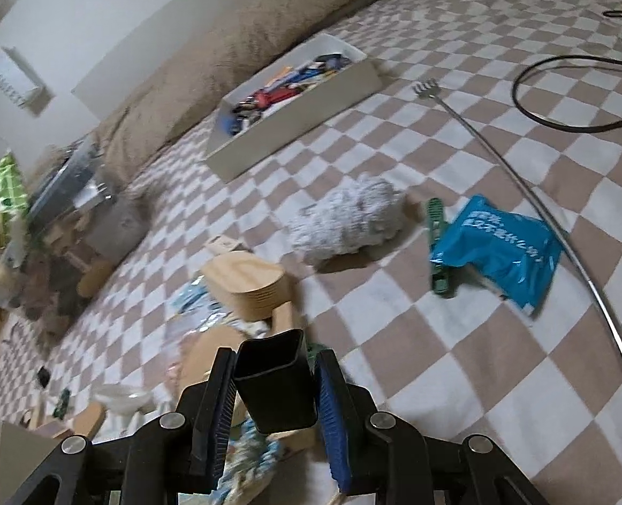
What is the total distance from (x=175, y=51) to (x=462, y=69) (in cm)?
107.5

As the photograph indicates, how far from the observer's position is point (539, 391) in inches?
4.28

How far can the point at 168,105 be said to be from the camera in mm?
850

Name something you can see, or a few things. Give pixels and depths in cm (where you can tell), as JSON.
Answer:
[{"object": "white tray", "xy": [295, 105], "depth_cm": 39.4}, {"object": "black cable", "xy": [588, 129]}, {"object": "blue packet", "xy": [499, 249], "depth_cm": 14.7}, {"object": "long metal back scratcher", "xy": [614, 323]}, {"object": "small black square cup", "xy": [274, 377], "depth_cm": 10.0}]

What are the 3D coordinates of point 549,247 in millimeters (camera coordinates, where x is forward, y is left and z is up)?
(142, -127, 5)

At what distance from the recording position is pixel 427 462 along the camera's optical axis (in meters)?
0.060

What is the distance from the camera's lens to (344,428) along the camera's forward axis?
0.073 m

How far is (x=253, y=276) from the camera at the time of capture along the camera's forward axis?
22.9 cm

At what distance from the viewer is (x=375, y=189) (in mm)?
211

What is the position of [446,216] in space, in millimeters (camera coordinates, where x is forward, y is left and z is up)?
(205, -90, 25)

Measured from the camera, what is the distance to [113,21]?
0.833 m

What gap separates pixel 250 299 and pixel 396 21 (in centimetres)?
66.9

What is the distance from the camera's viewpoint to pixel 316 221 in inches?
8.64

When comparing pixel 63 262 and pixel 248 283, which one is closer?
pixel 248 283

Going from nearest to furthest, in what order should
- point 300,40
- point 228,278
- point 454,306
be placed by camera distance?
point 454,306, point 228,278, point 300,40

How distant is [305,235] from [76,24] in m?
1.321

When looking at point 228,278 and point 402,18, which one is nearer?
point 228,278

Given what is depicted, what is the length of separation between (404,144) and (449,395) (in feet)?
0.729
